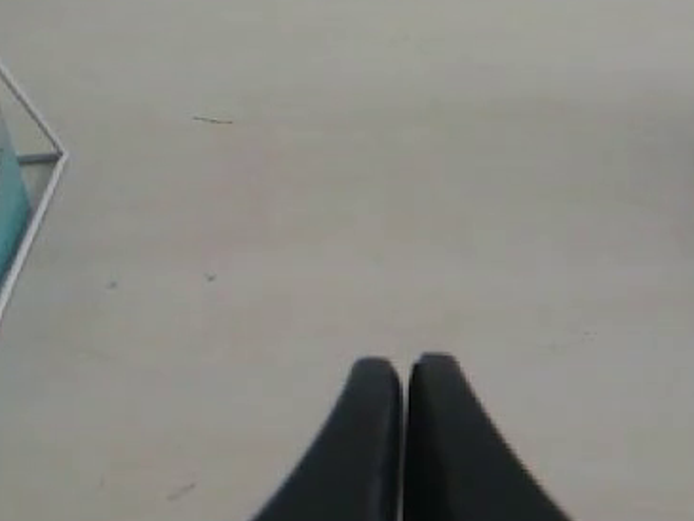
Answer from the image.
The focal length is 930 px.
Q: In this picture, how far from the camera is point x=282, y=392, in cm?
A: Around 34.3 centimetres.
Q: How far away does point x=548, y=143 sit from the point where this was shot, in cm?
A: The camera is 43.5 centimetres from point x=548, y=143.
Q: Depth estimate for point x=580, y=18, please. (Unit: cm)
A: 52.1 centimetres, roughly.
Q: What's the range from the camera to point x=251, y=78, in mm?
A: It's 503 millimetres away.
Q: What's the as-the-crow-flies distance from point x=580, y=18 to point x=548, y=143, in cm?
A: Approximately 12.6 centimetres.
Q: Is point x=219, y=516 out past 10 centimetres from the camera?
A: Yes.
